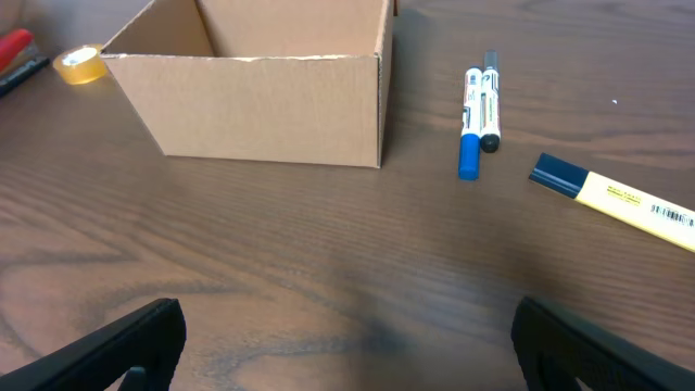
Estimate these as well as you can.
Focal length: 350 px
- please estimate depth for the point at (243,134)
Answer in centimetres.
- About 26.3 centimetres.
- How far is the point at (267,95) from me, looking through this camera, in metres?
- Around 0.232 metres.
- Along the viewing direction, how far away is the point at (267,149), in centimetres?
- Depth: 28.0 centimetres.
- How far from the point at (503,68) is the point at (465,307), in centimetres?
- I'd say 26.2 centimetres.
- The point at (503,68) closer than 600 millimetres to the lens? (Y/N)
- Y
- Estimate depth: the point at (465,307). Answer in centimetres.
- That's 21.0 centimetres.
